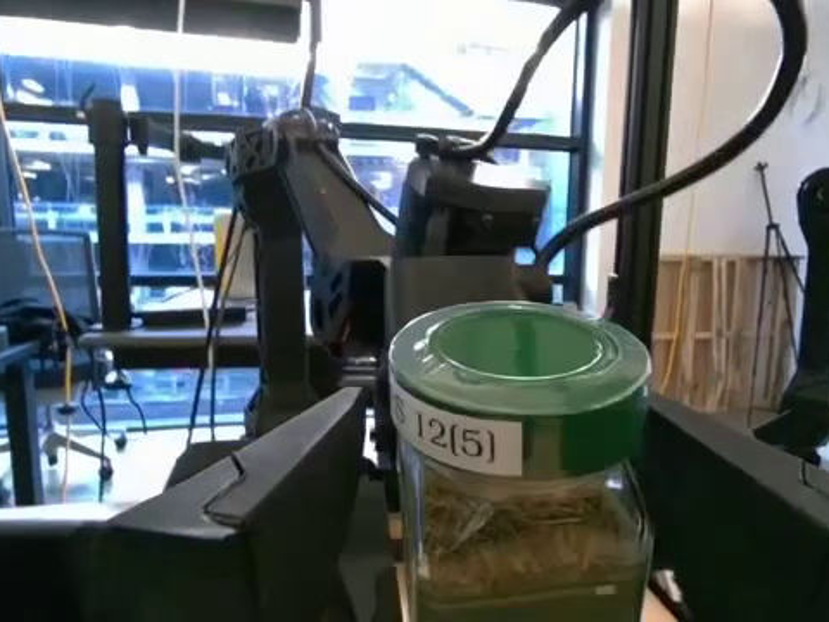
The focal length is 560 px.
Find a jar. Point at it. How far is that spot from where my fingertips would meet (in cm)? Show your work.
Where the fingertips would meet: pixel (495, 414), depth ≈ 11.0 cm
Jar: pixel (482, 391), depth ≈ 9.0 cm
Ahead = object depth − fingertip depth = 9.0 − 11.0 = -2.0 cm
Right of the fingertips ≈ -0.4 cm
Down from the fingertips ≈ -0.7 cm
Total distance = √(ahead² + right² + down²) = √((-2.0)² + (-0.4)² + (-0.7)²) = 2.2 cm
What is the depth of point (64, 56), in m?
2.665
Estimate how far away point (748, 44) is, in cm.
312.2
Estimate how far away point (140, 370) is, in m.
0.967
